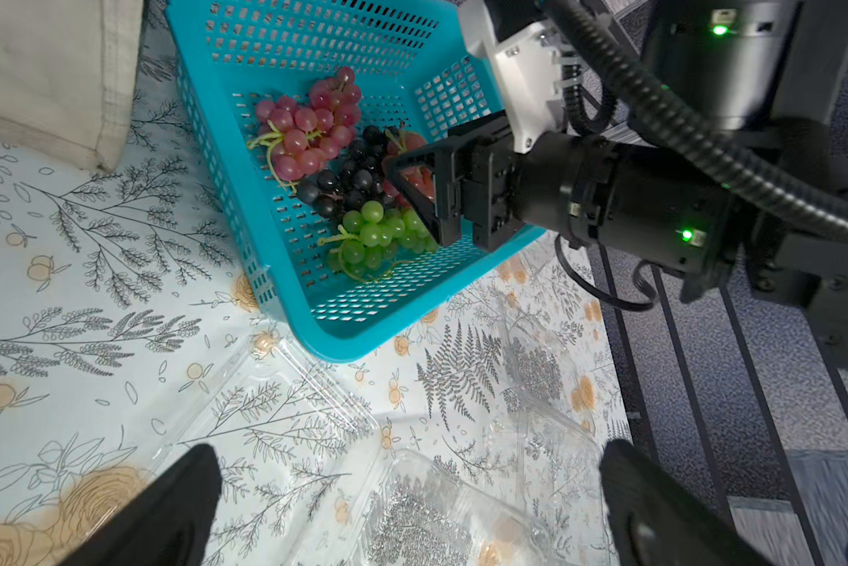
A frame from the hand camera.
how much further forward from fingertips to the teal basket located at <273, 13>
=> About 290 mm, forward only.
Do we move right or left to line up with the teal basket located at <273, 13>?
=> Confirmed: left.
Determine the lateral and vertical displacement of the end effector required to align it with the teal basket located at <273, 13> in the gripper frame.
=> The gripper should go 104 mm left and 93 mm up.
